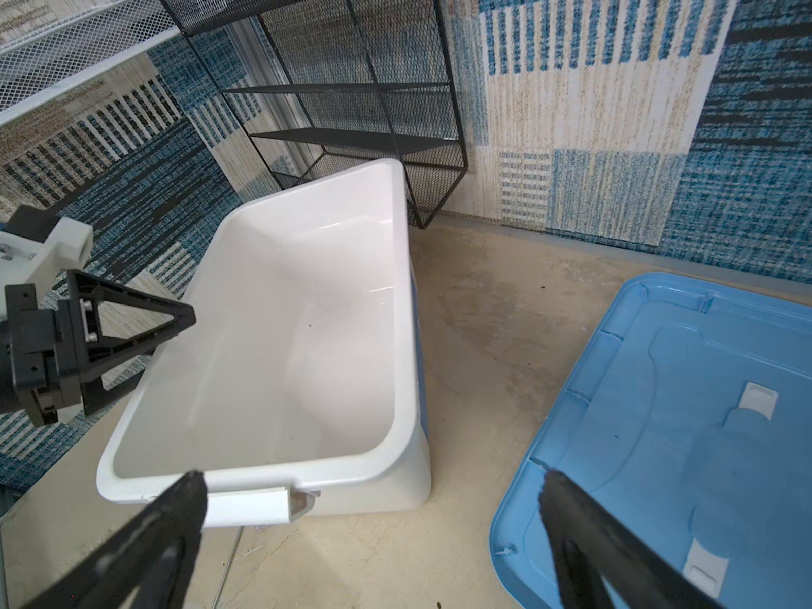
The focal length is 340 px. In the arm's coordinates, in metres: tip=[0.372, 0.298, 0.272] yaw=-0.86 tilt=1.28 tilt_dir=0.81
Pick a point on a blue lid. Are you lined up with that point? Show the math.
Blue lid: at (706, 426)
Going straight down, the gripper lands at: (475, 608)
Gap right in the picture ≈ 0.211 m
Gap up in the picture ≈ 0.099 m
Picture right, in the arm's axes = (cos(yaw), sin(yaw)) = (cos(-0.86), sin(-0.86)) = (0.652, -0.758)
Picture up, in the arm's axes = (-sin(yaw), cos(yaw)) = (0.758, 0.652)
Move = gap right · picture right + gap up · picture up = 0.211 · (0.652, -0.758) + 0.099 · (0.758, 0.652) = (0.213, -0.095) m
Goal = tip + move = (0.372, 0.298) + (0.213, -0.095) = (0.585, 0.203) m
Distance to move = √(0.213² + (-0.095)²) = 0.233 m
Lined up (within 0.02 m)? 0.233 ≥ 0.02, so no
